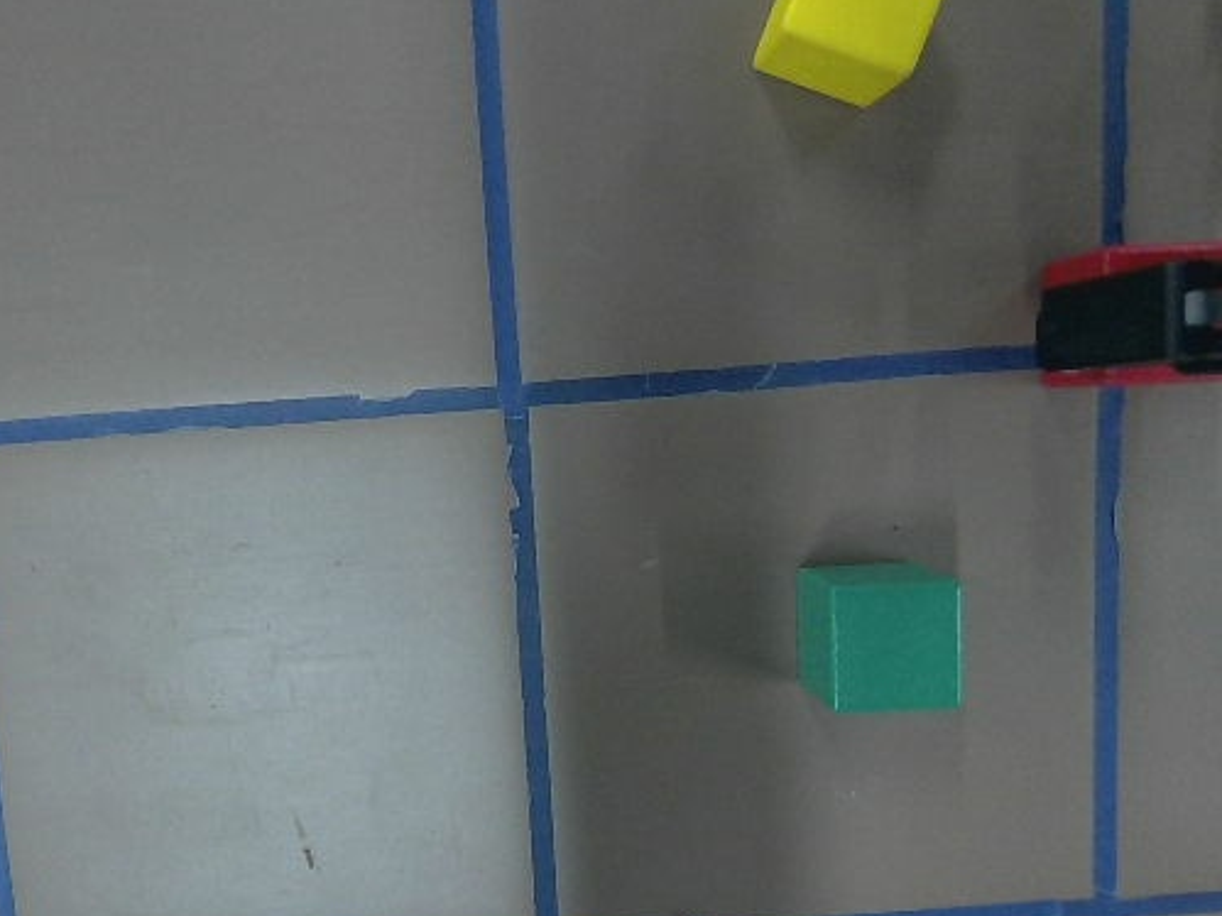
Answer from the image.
From the middle of the image, which direction, right or left, should a sideways sweep go so that it reaches the border having never met the green block at (875,623)? Answer: Left
Suppose you trimmed away the right half of the picture. Would most of the yellow block at (848,28) remain? Answer: No
